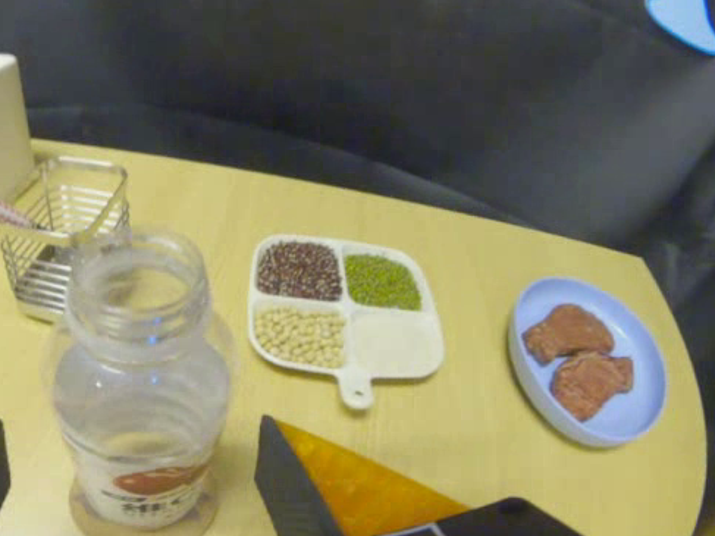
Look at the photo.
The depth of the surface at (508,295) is 443mm.
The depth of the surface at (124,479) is 138mm.
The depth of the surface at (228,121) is 647mm.
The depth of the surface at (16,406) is 237mm.
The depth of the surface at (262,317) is 341mm.
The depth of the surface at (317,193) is 522mm.
